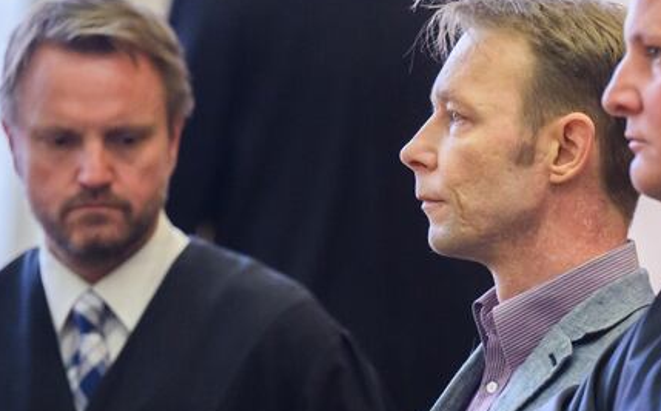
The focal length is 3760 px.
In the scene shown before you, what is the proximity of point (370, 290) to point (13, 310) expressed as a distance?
1.16 metres

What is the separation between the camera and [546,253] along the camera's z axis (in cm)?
377

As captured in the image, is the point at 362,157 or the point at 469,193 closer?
the point at 469,193

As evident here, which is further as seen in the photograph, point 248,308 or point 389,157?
point 389,157

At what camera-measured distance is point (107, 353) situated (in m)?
4.74

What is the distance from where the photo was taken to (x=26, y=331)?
476cm

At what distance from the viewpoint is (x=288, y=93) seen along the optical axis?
594 centimetres

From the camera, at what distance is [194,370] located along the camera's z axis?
184 inches

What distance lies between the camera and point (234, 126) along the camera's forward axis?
19.8 feet

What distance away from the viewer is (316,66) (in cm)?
591

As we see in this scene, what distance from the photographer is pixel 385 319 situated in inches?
232

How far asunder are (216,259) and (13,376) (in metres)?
0.33

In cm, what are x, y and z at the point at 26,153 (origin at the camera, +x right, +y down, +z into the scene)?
(-40, -7, 495)

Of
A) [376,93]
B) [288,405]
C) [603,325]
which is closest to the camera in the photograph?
[603,325]

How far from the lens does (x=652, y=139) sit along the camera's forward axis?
9.60ft

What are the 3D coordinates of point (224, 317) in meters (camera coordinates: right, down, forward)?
(-0.13, 0.14, 4.75)

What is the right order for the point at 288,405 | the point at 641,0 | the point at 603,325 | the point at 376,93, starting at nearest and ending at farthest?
1. the point at 641,0
2. the point at 603,325
3. the point at 288,405
4. the point at 376,93

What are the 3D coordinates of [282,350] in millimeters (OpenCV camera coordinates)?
(-60, 181, 4692)

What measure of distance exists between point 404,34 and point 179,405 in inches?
55.0

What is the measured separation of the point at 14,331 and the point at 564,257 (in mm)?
1225

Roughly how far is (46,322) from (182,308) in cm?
17

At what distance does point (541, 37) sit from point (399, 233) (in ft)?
6.95

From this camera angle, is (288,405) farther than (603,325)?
Yes
